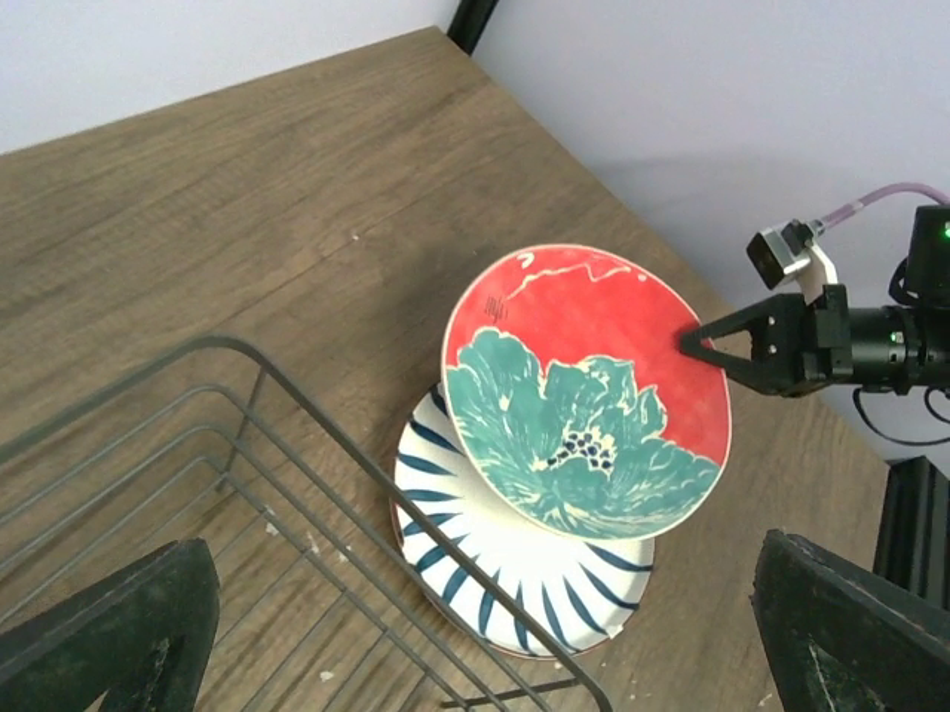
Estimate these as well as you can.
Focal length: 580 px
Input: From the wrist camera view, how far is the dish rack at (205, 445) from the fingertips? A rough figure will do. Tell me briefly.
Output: 0.29 meters away.
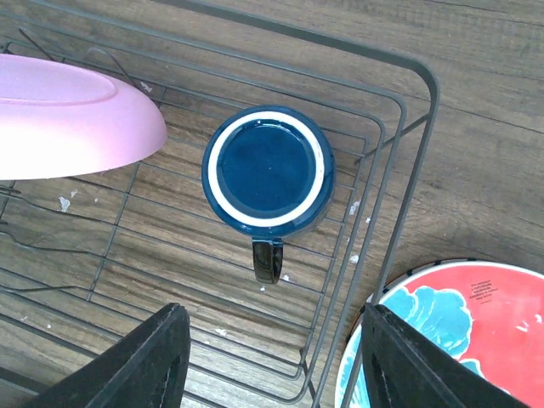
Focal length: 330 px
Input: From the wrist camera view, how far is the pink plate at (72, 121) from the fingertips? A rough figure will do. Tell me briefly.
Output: 0.17 meters away.
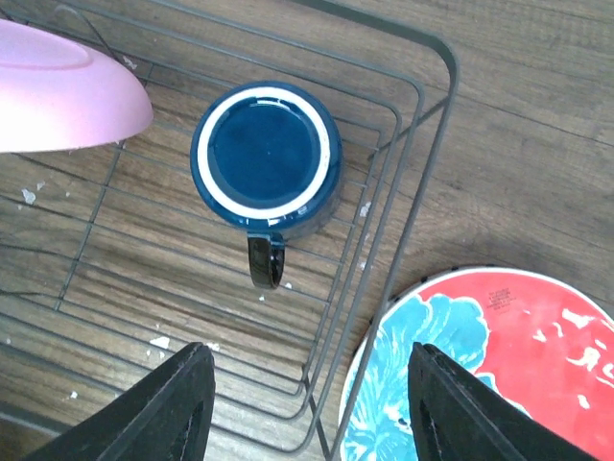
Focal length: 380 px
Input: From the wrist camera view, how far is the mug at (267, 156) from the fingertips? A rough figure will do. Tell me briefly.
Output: 0.13 meters away.
